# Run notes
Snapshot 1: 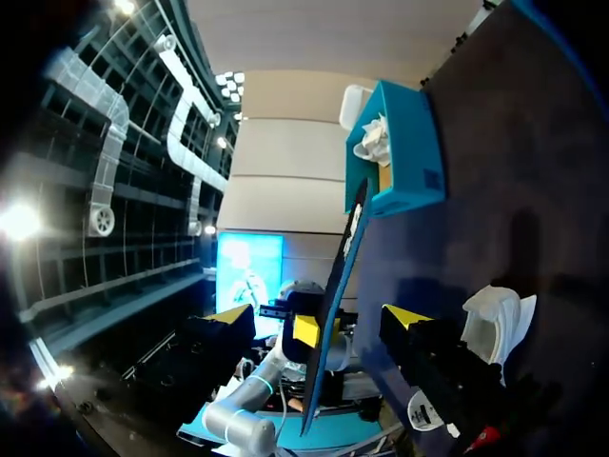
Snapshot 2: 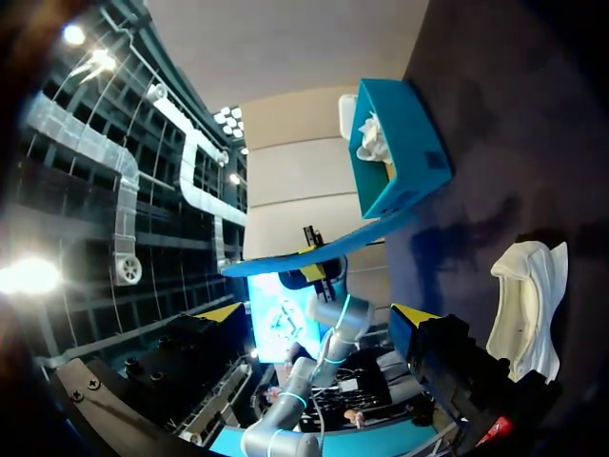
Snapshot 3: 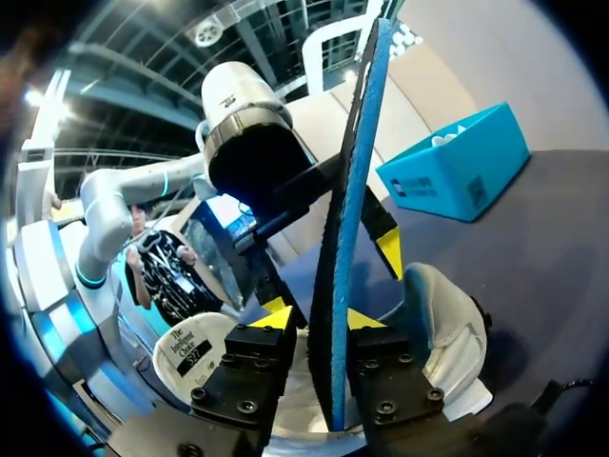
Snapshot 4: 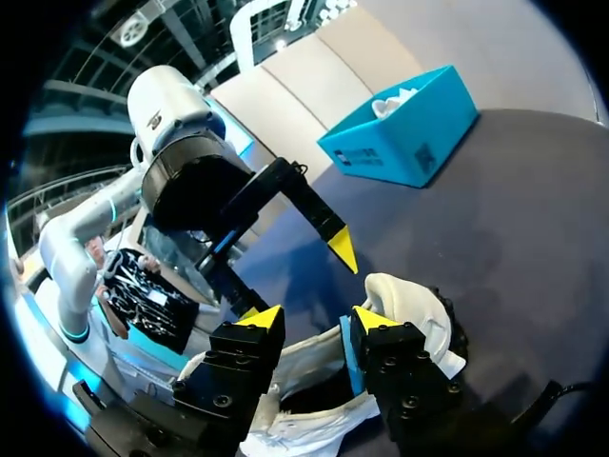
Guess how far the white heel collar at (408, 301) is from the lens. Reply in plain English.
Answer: The white heel collar at (408, 301) appears at a camera distance of 9.9 centimeters.
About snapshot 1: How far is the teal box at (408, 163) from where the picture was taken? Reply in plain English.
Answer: Seen from the camera, the teal box at (408, 163) lies at a depth of 35.8 centimeters.
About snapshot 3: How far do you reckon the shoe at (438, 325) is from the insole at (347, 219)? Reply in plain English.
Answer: The distance separating the shoe at (438, 325) and the insole at (347, 219) is roughly 6.9 centimeters.
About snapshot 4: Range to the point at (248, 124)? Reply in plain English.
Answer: The depth of the point at (248, 124) is 155.1 centimeters.
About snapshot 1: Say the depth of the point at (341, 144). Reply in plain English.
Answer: The point at (341, 144) lies at roughly 229.5 centimeters from the camera.
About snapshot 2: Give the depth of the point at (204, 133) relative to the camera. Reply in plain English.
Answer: The distance between the lens and the point at (204, 133) is 446.7 centimeters.
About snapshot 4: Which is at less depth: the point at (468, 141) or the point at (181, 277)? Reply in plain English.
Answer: Checking the point at (468, 141) against the point at (181, 277), the one with less depth is the point at (468, 141).
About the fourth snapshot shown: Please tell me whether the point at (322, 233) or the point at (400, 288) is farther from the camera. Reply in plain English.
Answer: Between the point at (322, 233) and the point at (400, 288), the greater distance from the camera belongs to the point at (322, 233).
